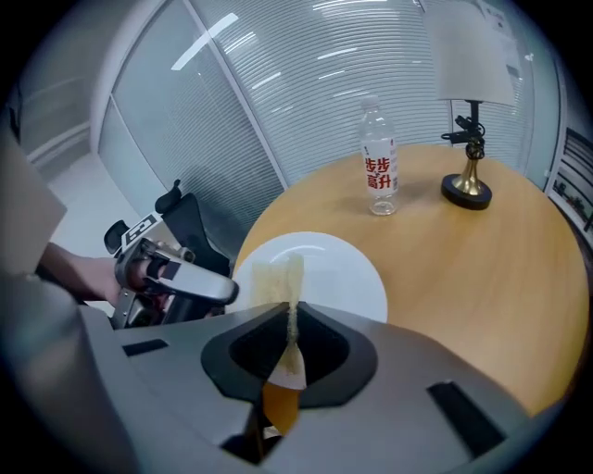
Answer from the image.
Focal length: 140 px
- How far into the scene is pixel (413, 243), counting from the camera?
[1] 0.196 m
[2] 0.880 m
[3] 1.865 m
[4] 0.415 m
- 1
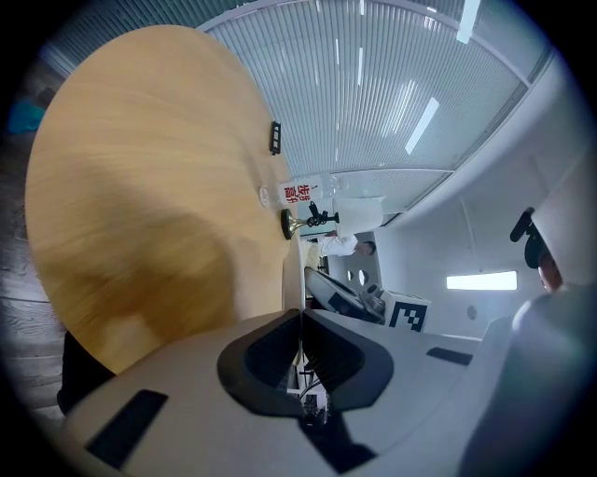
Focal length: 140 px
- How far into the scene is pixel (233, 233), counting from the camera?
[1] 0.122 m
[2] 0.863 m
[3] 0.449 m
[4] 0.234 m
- 4
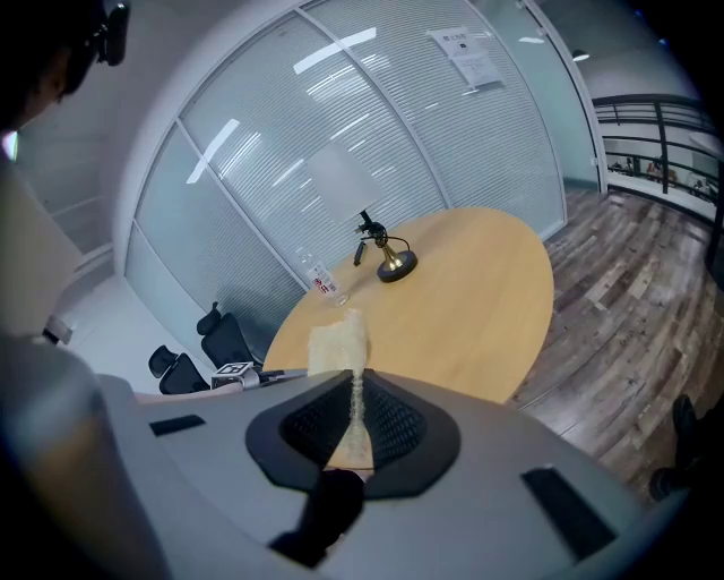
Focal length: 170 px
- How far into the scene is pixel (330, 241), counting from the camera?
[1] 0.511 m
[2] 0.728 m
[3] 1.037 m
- 3
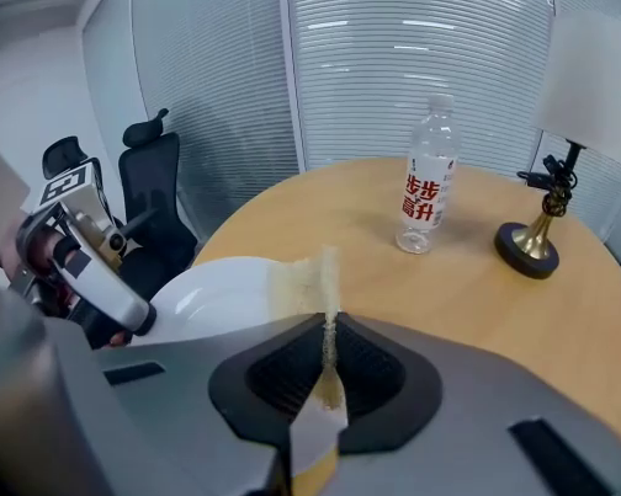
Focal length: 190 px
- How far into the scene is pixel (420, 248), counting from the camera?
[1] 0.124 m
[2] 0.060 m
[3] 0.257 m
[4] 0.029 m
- 3
